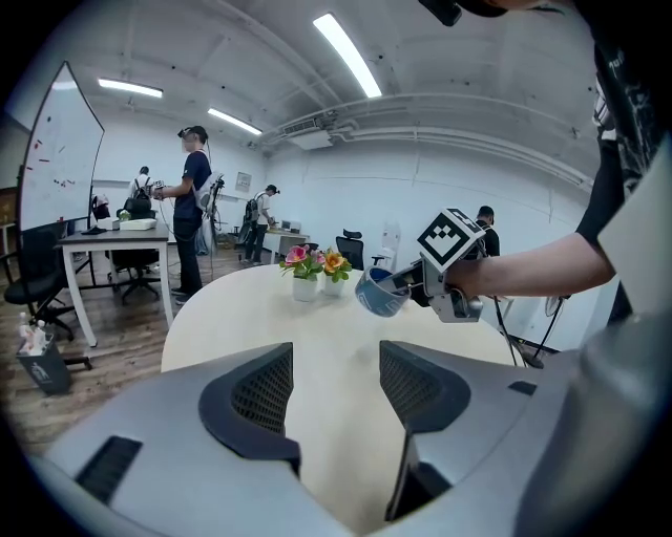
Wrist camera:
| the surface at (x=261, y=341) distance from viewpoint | 25.4 cm |
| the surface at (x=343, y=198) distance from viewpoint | 320.1 cm |
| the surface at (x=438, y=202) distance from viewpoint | 231.1 cm |
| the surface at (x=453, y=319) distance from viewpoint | 20.2 cm |
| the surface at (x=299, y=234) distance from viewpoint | 360.5 cm |
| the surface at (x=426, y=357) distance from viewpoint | 6.6 cm |
